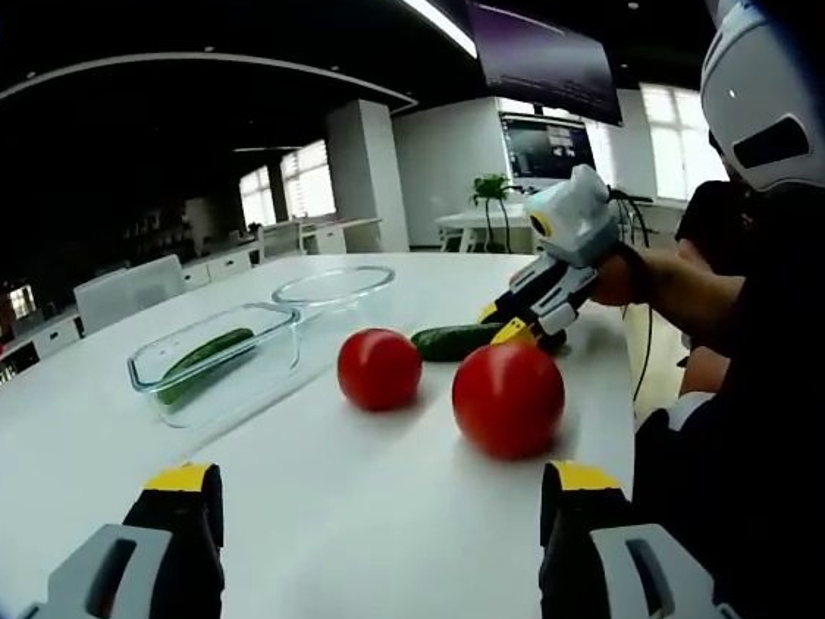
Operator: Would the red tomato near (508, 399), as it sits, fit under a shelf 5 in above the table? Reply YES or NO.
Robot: YES
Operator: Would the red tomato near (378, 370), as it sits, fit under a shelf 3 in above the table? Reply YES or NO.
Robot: YES
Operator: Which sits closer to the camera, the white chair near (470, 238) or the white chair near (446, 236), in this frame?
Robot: the white chair near (470, 238)
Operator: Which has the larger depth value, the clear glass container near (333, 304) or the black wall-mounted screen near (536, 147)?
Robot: the black wall-mounted screen
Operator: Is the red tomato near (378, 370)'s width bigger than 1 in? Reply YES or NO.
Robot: YES
